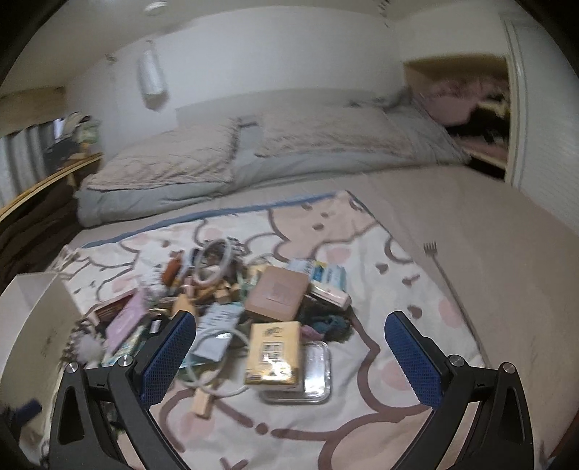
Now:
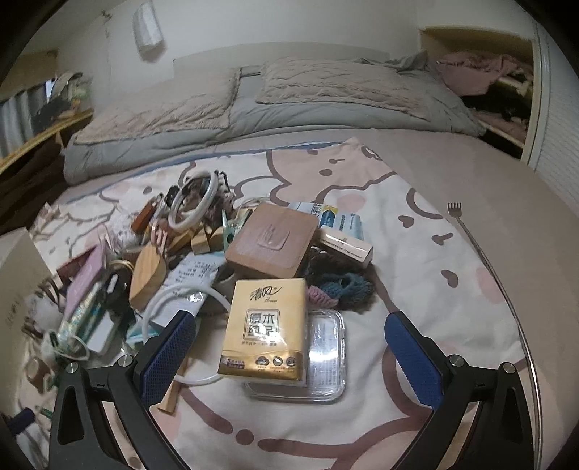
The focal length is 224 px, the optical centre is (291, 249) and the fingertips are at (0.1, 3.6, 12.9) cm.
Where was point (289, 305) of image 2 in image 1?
[289, 338]
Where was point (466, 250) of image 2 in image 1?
[431, 288]
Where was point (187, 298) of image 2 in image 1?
[218, 336]
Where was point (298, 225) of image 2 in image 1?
[294, 282]
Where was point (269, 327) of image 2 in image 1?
[276, 353]
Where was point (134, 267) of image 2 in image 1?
[171, 314]
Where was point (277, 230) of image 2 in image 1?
[279, 287]
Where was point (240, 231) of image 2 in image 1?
[253, 288]
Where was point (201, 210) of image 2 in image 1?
[222, 272]
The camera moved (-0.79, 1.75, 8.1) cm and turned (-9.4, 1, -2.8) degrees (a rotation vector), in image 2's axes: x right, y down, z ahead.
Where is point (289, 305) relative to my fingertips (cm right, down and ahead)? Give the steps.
Same point in image 1: (289, 338)
Lens distortion: small
Without the rotation = (289, 338) rotated by (9.4, -1, 2.8) degrees = (282, 297)
Shift in y = 297 - 305 = -8 px, too small to triangulate
Depth by eye ~ 14.4 cm
Right of the camera = (x - centre x) * depth / focal length = (289 - 291) * 14.4 / 224 = -0.1 cm
Down from the camera = (y - centre y) * depth / focal length = (305 - 249) * 14.4 / 224 = 3.6 cm
Offset = (right, down, depth) - fingertips = (-0.1, 3.6, 14.4) - (0.1, 3.6, 12.9) = (-0.2, 0.0, 1.5) cm
Between the fingers? maybe
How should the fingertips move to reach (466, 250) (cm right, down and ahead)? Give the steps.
Same point in image 1: (431, 288)
Lens distortion: too large to triangulate
Depth by eye ~ 19.9 cm
Right of the camera ~ 20.1 cm
Down from the camera ~ 0.2 cm
Offset = (right, down, depth) - fingertips = (20.1, 0.2, 19.9) - (0.1, 3.6, 12.9) = (20.0, -3.4, 7.0) cm
Between the fingers? no
